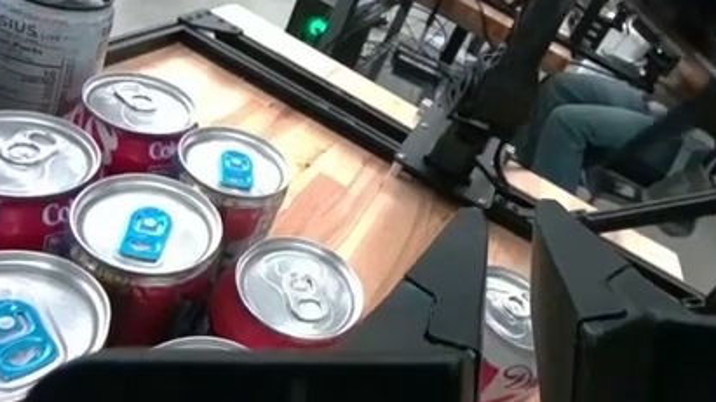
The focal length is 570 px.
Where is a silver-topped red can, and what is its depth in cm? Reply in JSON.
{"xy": [288, 296], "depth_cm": 22.4}
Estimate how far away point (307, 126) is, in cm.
67.3
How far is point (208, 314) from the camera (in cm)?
21.7
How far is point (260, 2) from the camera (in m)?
3.233
